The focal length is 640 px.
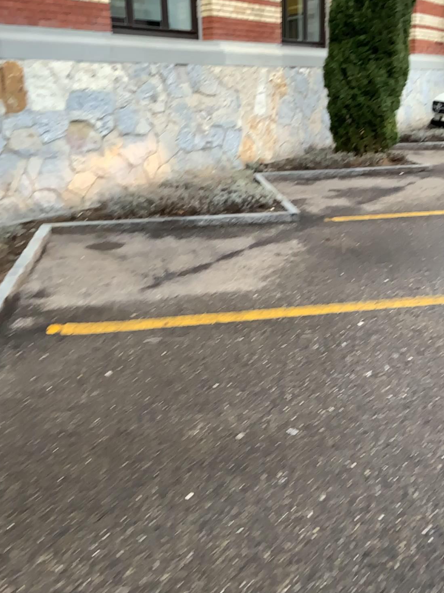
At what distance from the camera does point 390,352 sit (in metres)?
3.24

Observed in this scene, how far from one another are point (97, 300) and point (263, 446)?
195 cm

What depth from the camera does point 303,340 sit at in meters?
3.47

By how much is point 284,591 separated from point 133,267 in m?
3.16

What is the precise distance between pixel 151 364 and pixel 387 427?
1.23 m

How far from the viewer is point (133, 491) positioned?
229cm

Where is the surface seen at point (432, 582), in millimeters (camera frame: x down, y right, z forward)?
(795, 589, 1840)

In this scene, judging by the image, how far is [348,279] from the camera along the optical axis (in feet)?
14.2

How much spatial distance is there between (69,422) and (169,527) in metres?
0.83

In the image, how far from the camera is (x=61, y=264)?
4733 mm

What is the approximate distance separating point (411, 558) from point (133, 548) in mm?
831

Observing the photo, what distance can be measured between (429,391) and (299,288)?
149 cm

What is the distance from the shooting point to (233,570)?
1.92m

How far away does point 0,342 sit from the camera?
3559 mm

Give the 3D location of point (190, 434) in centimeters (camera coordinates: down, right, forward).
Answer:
(55, -12, 262)

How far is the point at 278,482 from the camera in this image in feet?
7.55

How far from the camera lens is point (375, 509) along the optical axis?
214 cm

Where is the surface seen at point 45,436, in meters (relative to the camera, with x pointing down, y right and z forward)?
(0.56, -0.70, 2.64)
